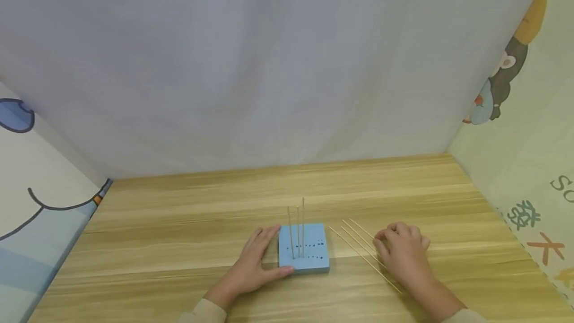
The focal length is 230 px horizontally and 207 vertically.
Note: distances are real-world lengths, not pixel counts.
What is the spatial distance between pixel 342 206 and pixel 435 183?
0.258m

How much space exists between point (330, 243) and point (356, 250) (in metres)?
0.059

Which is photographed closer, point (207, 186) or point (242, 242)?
point (242, 242)

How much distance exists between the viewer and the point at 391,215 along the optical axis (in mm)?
542

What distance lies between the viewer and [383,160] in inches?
26.00

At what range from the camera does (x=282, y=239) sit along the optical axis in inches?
18.82

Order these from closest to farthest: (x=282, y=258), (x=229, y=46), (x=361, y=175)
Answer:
(x=282, y=258)
(x=229, y=46)
(x=361, y=175)

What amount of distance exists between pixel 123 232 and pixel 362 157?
66.0 cm

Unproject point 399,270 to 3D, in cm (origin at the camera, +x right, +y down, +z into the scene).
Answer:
(19.5, 21.5, 41.2)

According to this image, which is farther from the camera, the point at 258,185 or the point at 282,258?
the point at 258,185

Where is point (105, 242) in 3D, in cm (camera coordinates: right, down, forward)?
(-43.6, 20.9, 53.8)

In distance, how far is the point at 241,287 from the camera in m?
0.392

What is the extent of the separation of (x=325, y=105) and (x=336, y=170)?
20.2cm

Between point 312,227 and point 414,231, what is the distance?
0.673 feet

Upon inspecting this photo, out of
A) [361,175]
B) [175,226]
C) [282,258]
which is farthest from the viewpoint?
[361,175]

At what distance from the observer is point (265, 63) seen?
1.709 feet

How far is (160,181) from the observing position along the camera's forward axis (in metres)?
0.678

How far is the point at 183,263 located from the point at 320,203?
339 millimetres

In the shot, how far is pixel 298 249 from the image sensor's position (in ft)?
1.503

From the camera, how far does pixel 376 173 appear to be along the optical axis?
63.0 centimetres

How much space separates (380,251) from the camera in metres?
0.478

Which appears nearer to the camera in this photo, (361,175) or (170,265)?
(170,265)

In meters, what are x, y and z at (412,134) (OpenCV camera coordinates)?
(0.331, -0.085, 0.622)
